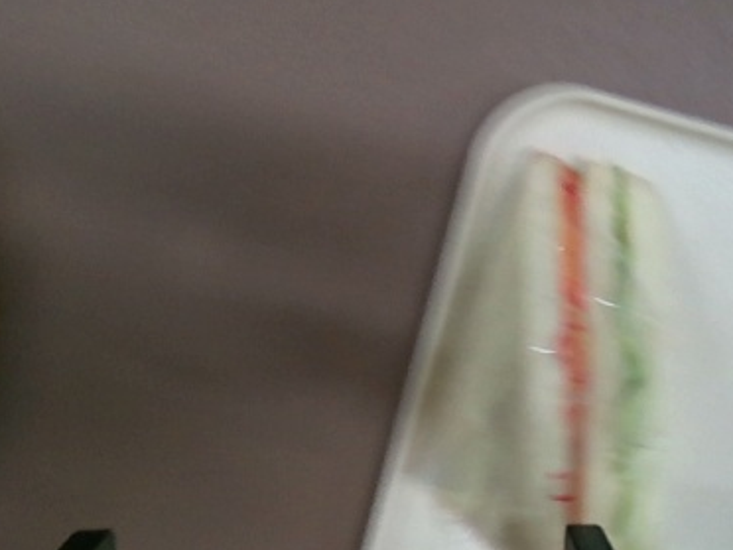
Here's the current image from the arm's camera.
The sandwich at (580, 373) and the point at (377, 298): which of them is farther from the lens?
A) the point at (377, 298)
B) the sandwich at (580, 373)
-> A) the point at (377, 298)
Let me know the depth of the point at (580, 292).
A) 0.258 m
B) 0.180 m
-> A) 0.258 m
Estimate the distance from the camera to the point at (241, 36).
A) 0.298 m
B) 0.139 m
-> A) 0.298 m
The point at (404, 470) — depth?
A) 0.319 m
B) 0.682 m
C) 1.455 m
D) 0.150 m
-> A) 0.319 m
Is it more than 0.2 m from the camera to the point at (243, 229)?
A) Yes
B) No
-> A) Yes
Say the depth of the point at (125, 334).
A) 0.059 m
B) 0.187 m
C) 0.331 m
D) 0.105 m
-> C) 0.331 m
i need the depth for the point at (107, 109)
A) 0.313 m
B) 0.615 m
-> A) 0.313 m
